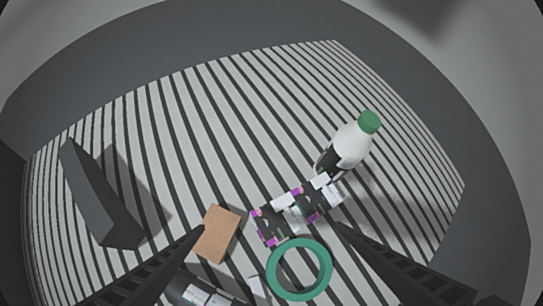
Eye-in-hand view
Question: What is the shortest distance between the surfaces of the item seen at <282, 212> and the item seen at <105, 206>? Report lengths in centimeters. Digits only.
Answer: 18

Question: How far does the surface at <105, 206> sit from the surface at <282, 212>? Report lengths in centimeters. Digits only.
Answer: 25

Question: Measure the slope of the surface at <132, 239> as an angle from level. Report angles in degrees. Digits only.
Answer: 90

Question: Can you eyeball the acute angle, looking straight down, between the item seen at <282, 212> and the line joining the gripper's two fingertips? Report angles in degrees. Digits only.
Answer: 28

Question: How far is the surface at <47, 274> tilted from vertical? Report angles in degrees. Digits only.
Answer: 90

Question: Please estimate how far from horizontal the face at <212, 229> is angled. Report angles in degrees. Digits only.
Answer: 0

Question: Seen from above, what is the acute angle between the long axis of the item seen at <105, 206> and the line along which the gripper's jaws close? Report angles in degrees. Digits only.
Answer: 36

